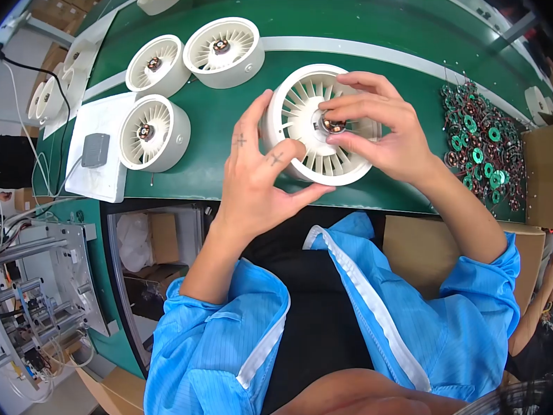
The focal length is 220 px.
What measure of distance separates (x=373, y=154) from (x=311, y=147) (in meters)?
0.07

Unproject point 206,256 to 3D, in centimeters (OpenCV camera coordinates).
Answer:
(-9.6, 6.8, 28.0)

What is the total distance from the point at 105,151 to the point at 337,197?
500mm

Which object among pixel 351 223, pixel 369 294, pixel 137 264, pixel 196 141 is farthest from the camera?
pixel 137 264

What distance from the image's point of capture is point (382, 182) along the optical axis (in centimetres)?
33.2

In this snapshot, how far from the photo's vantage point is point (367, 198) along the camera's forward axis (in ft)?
1.13

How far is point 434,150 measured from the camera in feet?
1.07

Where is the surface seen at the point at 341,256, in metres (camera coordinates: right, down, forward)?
(0.085, 0.064, 0.268)

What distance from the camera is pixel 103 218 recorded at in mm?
409

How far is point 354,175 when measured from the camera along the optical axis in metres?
0.24

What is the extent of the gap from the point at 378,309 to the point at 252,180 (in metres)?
0.19

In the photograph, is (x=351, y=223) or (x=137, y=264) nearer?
(x=351, y=223)

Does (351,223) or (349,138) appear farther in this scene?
(351,223)

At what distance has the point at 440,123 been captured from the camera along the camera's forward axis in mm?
313

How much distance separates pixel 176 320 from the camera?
0.920ft

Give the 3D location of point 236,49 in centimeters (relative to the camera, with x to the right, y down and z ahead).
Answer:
(-7.0, -28.7, 30.7)

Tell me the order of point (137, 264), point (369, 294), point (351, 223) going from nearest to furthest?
point (369, 294)
point (351, 223)
point (137, 264)

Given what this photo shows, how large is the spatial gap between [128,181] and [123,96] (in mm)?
205

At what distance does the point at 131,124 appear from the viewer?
341 mm

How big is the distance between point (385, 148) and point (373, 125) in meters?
0.06

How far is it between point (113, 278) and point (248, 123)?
53.6 cm

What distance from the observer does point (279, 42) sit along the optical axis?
324mm
